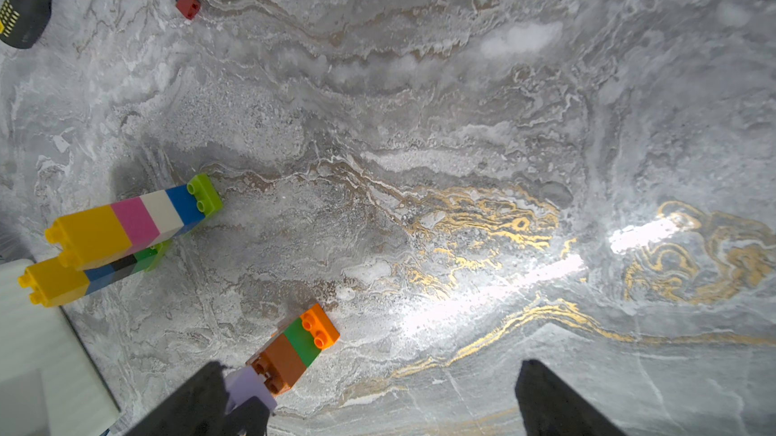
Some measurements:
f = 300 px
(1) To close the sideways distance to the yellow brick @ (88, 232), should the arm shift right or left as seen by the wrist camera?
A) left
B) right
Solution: A
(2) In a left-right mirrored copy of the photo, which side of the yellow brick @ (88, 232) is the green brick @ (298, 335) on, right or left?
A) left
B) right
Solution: A
